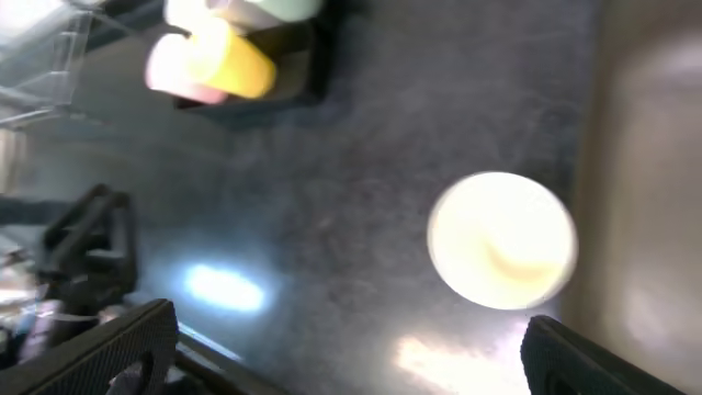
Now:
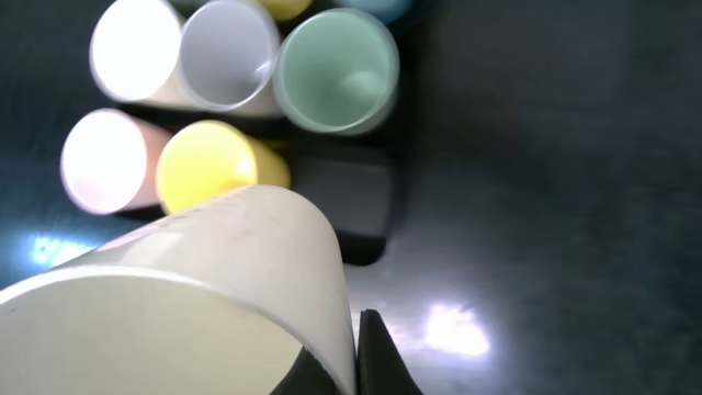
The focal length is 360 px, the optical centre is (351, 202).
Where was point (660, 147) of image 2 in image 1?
out of view
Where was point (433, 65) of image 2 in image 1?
out of view
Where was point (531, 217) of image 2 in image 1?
[446, 48]
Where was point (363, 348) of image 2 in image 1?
on the gripper
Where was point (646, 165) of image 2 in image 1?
out of view
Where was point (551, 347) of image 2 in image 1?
[459, 157]
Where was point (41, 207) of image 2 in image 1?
[168, 117]
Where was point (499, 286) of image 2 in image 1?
[420, 111]
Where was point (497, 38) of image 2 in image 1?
out of view
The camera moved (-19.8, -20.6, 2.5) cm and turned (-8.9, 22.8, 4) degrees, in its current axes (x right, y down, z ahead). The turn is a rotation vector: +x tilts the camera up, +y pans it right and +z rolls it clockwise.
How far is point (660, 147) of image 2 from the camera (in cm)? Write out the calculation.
Same point in image 1: out of view, so can't triangulate
Depth by eye: about 26.3 cm
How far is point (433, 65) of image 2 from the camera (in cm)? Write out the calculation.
Same point in image 1: out of view, so can't triangulate
Depth by eye: about 29.5 cm
